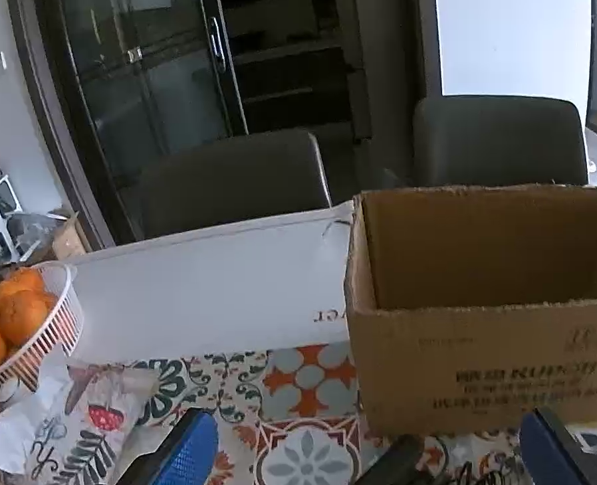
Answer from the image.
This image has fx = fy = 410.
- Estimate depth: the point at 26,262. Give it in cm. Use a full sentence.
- Along the camera's viewing axis, the point at 26,262 is 154.8 centimeters out.
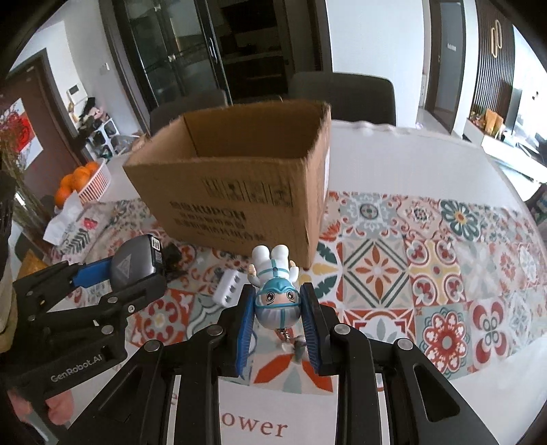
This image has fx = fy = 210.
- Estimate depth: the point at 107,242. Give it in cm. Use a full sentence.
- Along the camera's viewing axis, the point at 107,242 is 35.4 centimeters out.
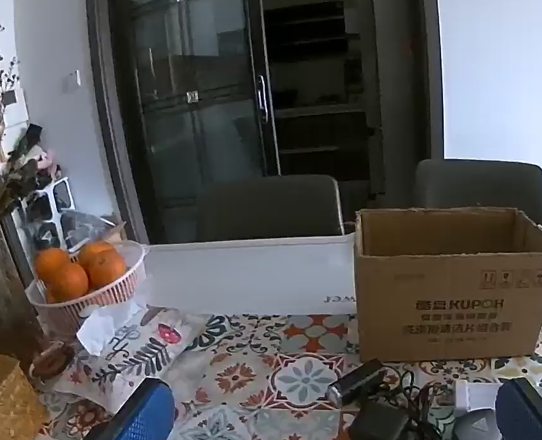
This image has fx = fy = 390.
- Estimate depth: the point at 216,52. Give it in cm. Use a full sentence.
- Along the camera's viewing axis, the point at 216,52 is 169.4 centimeters out.
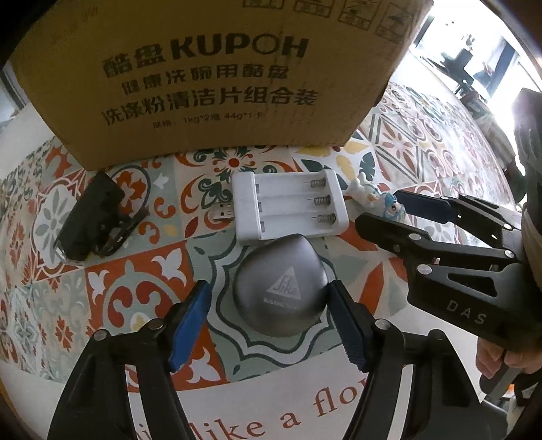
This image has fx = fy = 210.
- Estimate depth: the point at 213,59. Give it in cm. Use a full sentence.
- Along the camera's viewing axis, the point at 213,59 is 7.4 centimeters out.
